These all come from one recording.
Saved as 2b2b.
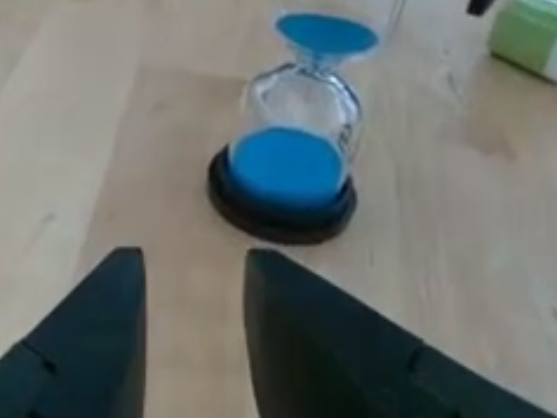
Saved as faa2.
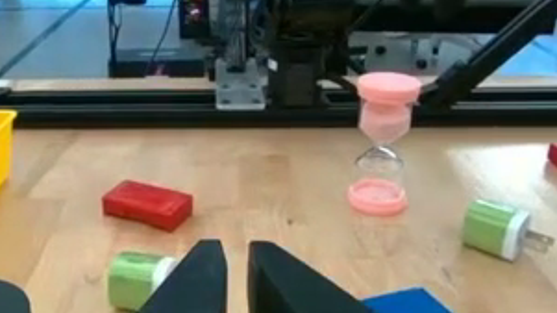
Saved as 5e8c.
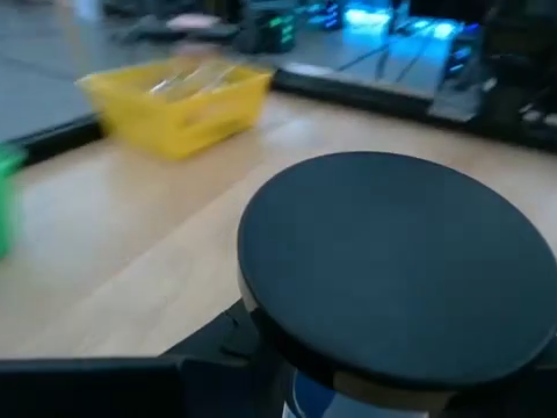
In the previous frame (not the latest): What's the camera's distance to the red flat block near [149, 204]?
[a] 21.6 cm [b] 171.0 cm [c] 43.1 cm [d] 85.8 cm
[c]
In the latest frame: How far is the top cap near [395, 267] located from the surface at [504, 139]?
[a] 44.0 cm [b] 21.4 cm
[a]
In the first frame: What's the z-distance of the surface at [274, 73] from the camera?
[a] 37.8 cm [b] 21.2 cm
[b]
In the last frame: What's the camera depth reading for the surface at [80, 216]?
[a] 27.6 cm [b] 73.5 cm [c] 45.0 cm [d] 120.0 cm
[a]
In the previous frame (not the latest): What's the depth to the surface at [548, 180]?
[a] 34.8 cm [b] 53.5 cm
[b]
